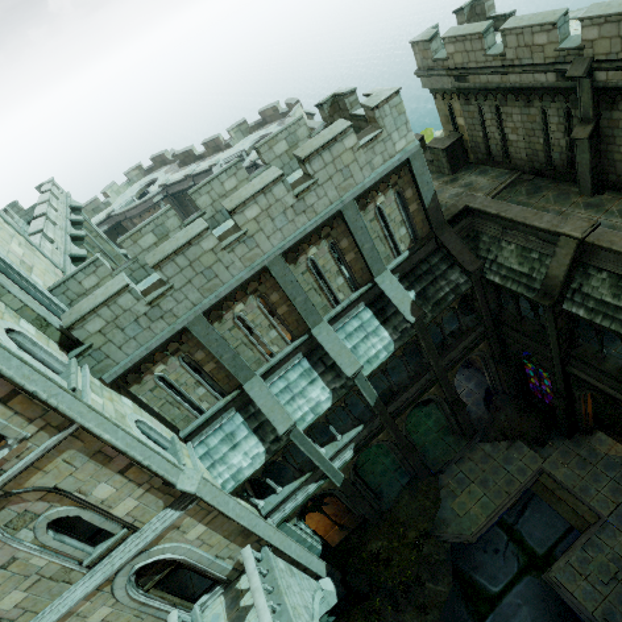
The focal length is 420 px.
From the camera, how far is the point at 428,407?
939 inches

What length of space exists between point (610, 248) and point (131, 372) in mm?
15371

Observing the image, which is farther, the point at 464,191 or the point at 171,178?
the point at 171,178

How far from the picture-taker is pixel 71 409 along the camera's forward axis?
10786 millimetres

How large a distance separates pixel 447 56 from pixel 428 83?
1.99 m

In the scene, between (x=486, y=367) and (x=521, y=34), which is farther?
(x=486, y=367)

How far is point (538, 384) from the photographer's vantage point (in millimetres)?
21806

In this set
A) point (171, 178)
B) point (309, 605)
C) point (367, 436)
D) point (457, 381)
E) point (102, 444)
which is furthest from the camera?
point (171, 178)

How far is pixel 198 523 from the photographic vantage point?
554 inches

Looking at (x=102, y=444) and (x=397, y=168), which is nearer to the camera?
(x=102, y=444)

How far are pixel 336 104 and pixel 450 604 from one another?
21.1 m

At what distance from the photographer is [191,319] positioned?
1372 cm

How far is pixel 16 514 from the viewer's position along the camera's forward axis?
1149cm

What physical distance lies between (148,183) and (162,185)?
6.61 meters

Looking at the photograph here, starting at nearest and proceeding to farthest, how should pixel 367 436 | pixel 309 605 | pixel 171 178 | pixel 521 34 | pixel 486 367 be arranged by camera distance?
pixel 521 34 → pixel 309 605 → pixel 367 436 → pixel 486 367 → pixel 171 178

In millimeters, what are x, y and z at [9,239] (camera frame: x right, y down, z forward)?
(-10284, -2484, 15384)

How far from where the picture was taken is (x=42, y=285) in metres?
14.9

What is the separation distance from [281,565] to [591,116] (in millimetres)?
19373

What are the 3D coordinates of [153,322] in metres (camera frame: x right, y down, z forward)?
(-4.74, 0.33, 13.27)

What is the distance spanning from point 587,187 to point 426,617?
730 inches

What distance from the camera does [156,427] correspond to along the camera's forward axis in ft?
47.4

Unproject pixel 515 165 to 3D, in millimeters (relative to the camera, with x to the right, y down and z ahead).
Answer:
(9095, -6451, 17934)

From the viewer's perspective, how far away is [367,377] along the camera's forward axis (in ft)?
55.8
